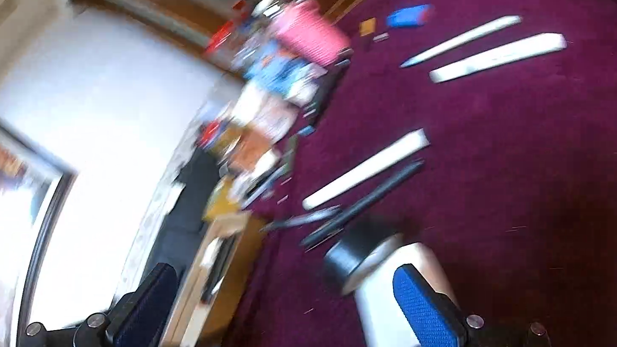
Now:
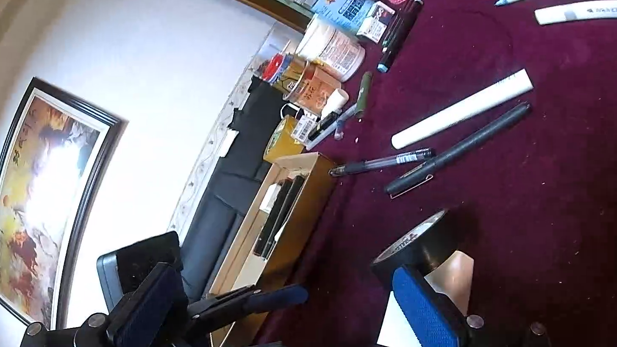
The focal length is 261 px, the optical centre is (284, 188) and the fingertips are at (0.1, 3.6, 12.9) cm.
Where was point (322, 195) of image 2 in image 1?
[255, 250]
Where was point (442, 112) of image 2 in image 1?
[351, 171]
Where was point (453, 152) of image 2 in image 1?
[356, 207]
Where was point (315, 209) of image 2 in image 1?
[248, 263]
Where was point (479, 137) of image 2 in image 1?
[378, 192]
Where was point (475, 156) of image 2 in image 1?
[377, 209]
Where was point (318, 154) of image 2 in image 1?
[250, 212]
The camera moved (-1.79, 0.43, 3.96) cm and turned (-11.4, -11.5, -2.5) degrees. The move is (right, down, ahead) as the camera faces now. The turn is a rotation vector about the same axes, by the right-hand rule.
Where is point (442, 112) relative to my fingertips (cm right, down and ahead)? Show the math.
In image 1: (351, 171)
Lens distortion: too large to triangulate
Depth ≈ 17.7 cm
Right of the camera ≈ 12.8 cm
Down from the camera ≈ -6.2 cm
Offset = (right, down, depth) - fingertips = (12.8, -6.2, 17.7) - (0.1, 3.6, 12.9) = (12.7, -9.8, 4.8) cm
Would the fingertips close on that exact spot? no
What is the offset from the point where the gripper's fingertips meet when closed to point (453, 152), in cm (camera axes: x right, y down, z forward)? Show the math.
In image 1: (356, 207)
Lens distortion: too large to triangulate
Depth ≈ 15.9 cm
Right of the camera ≈ 12.2 cm
Down from the camera ≈ -2.7 cm
Offset = (right, down, depth) - fingertips = (12.2, -2.7, 15.9) - (0.1, 3.6, 12.9) = (12.1, -6.3, 3.0) cm
Would the fingertips close on that exact spot? no
